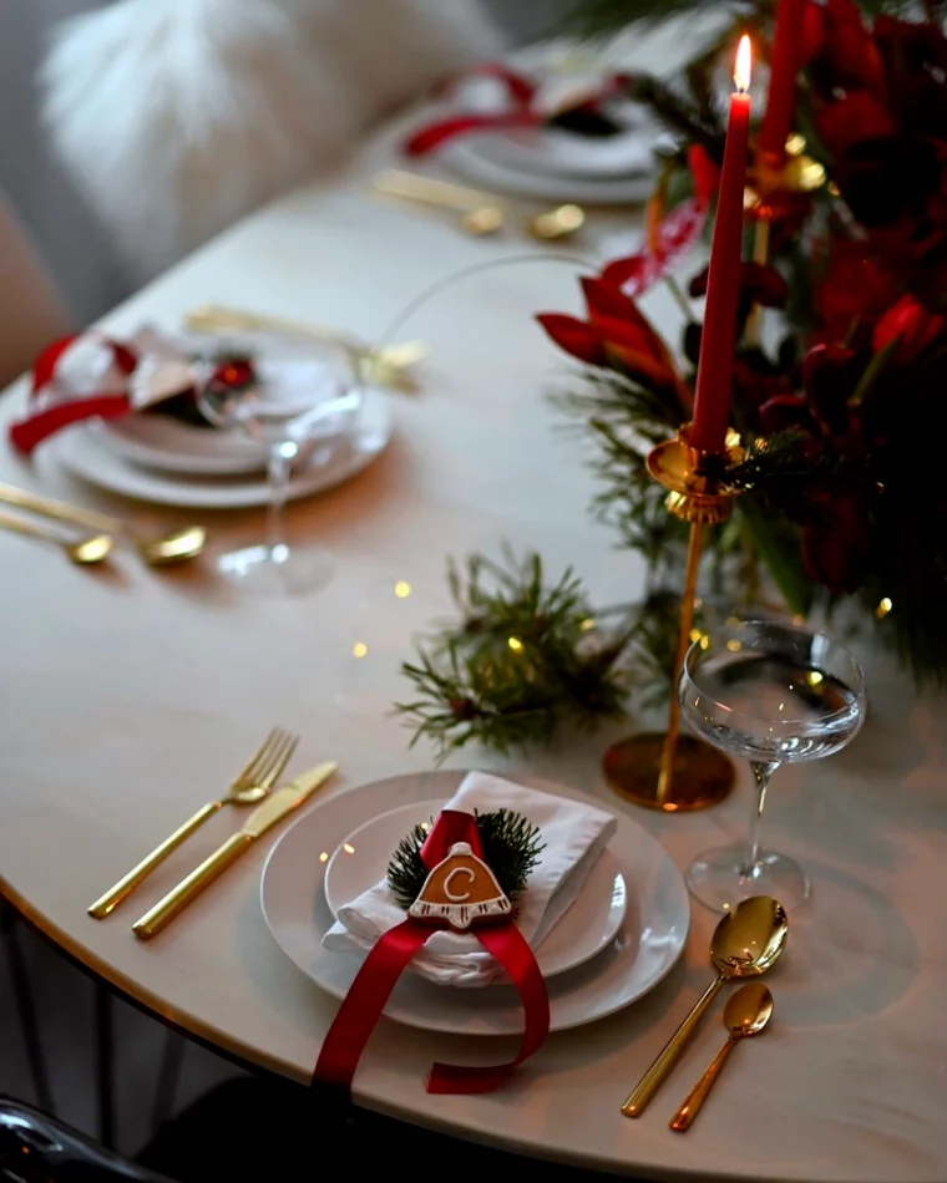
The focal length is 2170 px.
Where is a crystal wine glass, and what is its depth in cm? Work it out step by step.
Position in the image: (768, 730)
Edges: (738, 902), (780, 623)
Size in pixels = √((780 − 738)² + (902 − 623)²) = 282 px
Real size ≈ 18.0 cm
Depth = focal length × real size / size in pixels = 2170 × 18.0 / 282 = 138.5 cm
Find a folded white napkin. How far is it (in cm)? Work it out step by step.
Position in the image: (535, 904)
Edges: (340, 952), (604, 812)
Size in pixels = √((604 − 340)² + (952 − 812)²) = 299 px
Real size ≈ 18.3 cm
Depth = focal length × real size / size in pixels = 2170 × 18.3 / 299 = 132.8 cm
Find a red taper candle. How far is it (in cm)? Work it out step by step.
Position in the image: (724, 277)
Edges: (709, 448), (747, 37)
Size in pixels = √((747 − 709)² + (448 − 37)²) = 413 px
Real size ≈ 24.4 cm
Depth = focal length × real size / size in pixels = 2170 × 24.4 / 413 = 128.2 cm
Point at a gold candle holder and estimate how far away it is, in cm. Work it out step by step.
Position in the image: (674, 754)
Edges: (667, 810), (685, 425)
Size in pixels = √((685 − 667)² + (810 − 425)²) = 385 px
Real size ≈ 26.0 cm
Depth = focal length × real size / size in pixels = 2170 × 26.0 / 385 = 146.5 cm
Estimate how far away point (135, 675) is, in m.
1.570
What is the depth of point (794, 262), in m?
1.949
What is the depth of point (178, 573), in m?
1.698
